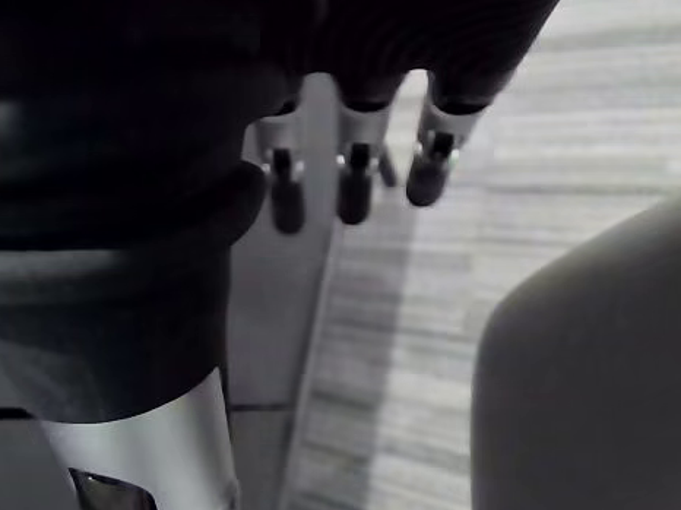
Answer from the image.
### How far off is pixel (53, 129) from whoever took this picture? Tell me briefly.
Approximately 45 millimeters.

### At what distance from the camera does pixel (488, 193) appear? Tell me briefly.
Around 610 millimeters.

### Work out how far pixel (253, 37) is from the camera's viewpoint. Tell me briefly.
Close to 56 millimeters.

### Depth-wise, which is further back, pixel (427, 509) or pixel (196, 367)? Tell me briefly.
Farther: pixel (427, 509)

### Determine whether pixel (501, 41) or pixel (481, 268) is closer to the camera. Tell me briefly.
It looks like pixel (501, 41) is nearer.

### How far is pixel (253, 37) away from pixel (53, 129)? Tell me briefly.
About 25 millimeters, straight-line.

